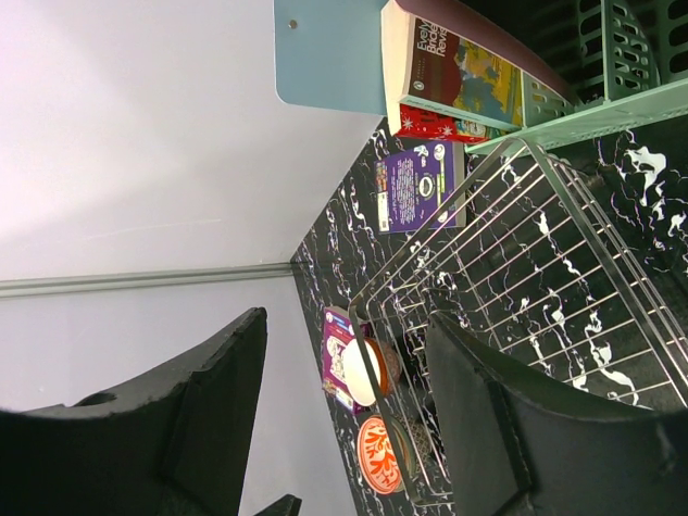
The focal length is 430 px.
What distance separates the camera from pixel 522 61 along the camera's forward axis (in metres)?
0.335

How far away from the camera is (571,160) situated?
0.469 meters

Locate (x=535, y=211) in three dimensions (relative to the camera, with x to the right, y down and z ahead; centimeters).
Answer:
(23.1, -5.6, 51.1)

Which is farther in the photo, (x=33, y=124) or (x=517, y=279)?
(x=33, y=124)

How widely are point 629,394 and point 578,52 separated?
0.354 meters

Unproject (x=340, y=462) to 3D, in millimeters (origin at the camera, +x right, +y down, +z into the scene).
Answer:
(-8, 480, 990)

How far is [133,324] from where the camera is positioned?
0.961 metres

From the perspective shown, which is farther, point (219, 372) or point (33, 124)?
point (33, 124)

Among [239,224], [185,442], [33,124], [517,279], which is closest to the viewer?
[185,442]

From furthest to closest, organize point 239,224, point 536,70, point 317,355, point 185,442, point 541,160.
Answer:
1. point 317,355
2. point 239,224
3. point 541,160
4. point 536,70
5. point 185,442

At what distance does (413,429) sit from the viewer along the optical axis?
690mm

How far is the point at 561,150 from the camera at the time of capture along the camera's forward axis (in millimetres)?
479

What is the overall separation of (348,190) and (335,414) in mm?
523

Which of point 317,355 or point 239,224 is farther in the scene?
point 317,355

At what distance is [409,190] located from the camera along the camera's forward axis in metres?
0.688

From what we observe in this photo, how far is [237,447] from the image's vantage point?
11.1cm

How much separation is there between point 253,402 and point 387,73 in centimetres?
37.5

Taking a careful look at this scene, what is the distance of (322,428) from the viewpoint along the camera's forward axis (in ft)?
3.322

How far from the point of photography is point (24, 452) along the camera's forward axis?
43mm

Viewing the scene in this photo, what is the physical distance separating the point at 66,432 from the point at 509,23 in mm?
555

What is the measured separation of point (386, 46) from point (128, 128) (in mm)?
418

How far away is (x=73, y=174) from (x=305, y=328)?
0.642 metres

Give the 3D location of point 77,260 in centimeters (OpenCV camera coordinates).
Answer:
(-55.5, 0.5, 88.5)
